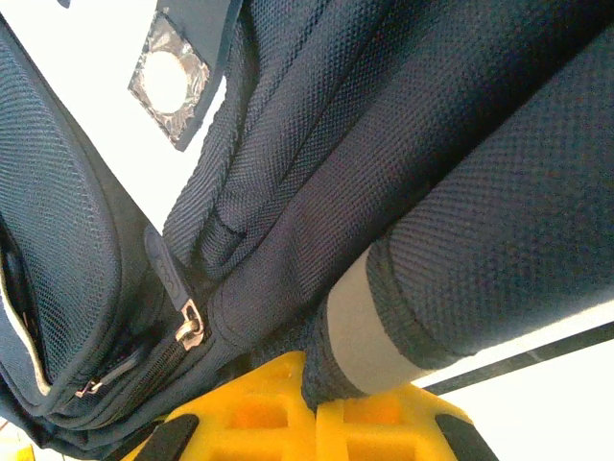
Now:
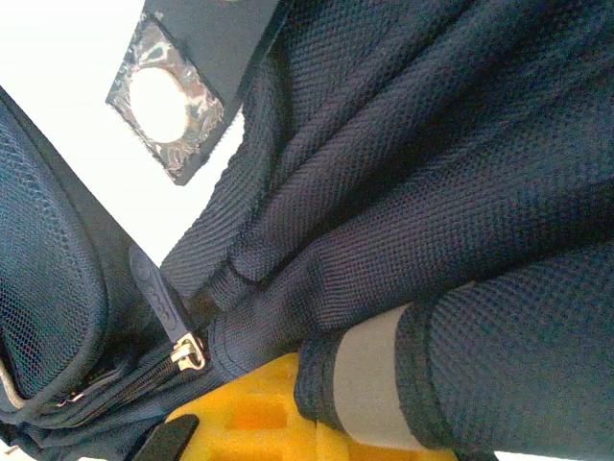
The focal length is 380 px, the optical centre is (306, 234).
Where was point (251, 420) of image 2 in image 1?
on the gripper
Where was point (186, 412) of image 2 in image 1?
on the gripper
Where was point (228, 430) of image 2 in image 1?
on the gripper
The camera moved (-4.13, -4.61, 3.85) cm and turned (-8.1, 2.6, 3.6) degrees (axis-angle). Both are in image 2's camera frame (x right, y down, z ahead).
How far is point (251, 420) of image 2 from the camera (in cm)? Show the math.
In image 1: it moves with the camera, so can't triangulate
Estimated depth ≈ 7.0 cm
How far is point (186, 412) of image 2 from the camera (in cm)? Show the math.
In image 1: it moves with the camera, so can't triangulate
Estimated depth ≈ 6.5 cm
